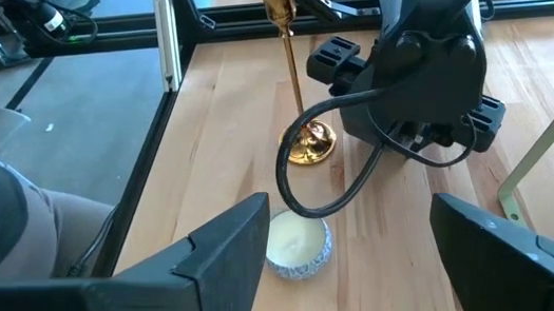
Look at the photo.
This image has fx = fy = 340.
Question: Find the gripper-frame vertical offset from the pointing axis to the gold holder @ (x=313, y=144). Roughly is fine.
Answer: You'd move 78 millimeters down.

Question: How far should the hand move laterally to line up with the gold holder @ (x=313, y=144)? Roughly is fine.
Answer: It comes to 24 millimeters to the left.

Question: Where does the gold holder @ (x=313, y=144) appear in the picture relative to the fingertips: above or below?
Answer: In the picture, the gold holder @ (x=313, y=144) is above the fingertips.

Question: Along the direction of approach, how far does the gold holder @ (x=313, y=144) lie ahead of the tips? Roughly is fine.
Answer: Approximately 268 millimeters.

